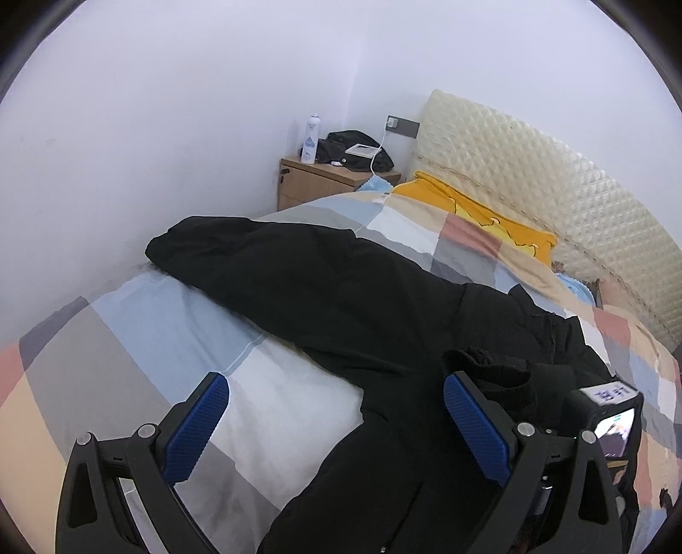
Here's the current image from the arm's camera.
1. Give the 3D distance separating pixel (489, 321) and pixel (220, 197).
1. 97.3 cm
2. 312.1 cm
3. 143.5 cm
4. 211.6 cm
1
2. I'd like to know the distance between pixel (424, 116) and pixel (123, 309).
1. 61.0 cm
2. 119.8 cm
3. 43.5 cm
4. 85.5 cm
2
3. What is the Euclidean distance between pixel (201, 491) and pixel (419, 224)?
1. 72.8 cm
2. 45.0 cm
1
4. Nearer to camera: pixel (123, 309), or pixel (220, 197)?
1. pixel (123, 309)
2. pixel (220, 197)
1
